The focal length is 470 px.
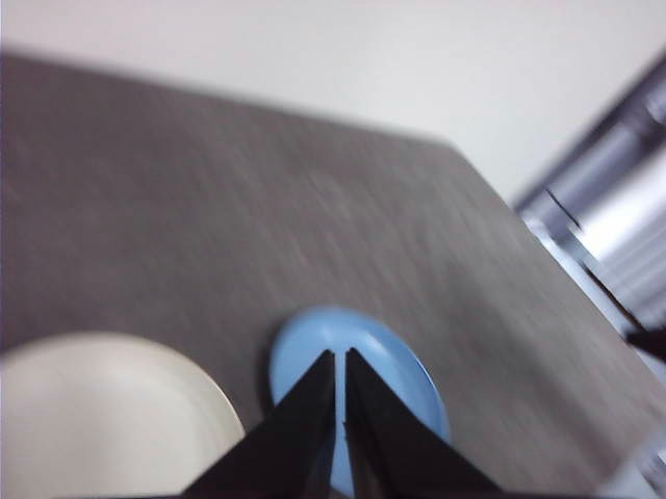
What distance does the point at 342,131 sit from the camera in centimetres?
92.0

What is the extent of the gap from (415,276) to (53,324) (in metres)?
0.471

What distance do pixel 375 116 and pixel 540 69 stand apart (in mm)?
458

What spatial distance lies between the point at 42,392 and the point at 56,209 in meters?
0.189

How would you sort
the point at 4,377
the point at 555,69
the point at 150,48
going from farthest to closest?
1. the point at 555,69
2. the point at 150,48
3. the point at 4,377

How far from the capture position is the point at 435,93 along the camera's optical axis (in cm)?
102.1

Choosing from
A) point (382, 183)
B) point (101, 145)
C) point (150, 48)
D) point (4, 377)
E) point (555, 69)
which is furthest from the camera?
point (555, 69)

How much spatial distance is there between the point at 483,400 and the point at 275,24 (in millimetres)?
615

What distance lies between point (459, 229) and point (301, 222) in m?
0.374

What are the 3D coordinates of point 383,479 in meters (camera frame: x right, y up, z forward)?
(0.006, -0.035, 0.071)

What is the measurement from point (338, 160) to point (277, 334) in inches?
16.66

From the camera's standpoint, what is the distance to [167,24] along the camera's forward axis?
2.109ft

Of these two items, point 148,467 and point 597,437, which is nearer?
point 148,467

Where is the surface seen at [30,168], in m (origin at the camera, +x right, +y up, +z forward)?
(-0.306, 0.080, 0.468)

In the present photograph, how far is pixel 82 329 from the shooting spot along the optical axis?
39.0cm

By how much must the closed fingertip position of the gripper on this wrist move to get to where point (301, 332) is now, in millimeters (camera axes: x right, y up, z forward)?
(-41, -54, 357)

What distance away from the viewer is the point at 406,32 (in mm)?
854

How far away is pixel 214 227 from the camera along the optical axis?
549mm

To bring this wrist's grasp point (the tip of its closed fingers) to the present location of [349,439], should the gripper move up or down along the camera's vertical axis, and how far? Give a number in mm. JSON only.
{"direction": "down", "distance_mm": 18}

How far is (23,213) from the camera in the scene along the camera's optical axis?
432 mm

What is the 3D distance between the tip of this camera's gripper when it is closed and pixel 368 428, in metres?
0.040

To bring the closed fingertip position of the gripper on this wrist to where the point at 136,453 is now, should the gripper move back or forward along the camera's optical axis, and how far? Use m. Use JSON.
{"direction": "forward", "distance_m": 0.224}

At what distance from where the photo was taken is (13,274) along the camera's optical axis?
15.33 inches

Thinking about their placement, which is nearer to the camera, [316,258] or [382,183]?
[316,258]

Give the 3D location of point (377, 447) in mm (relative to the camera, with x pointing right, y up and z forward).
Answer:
(6, -32, 77)

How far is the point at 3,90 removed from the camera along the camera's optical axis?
52.1cm

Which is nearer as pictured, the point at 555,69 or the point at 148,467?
the point at 148,467
